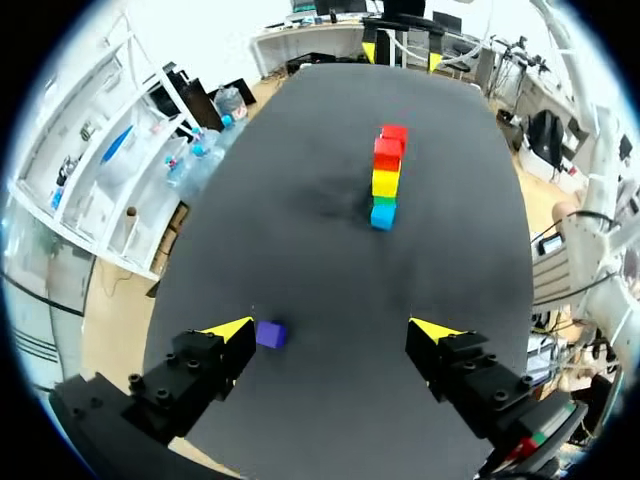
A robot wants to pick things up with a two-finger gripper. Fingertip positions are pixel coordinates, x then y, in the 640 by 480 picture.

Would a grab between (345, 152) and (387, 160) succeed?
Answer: No

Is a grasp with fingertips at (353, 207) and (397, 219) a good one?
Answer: No

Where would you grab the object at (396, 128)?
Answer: [[365, 162], [409, 169]]

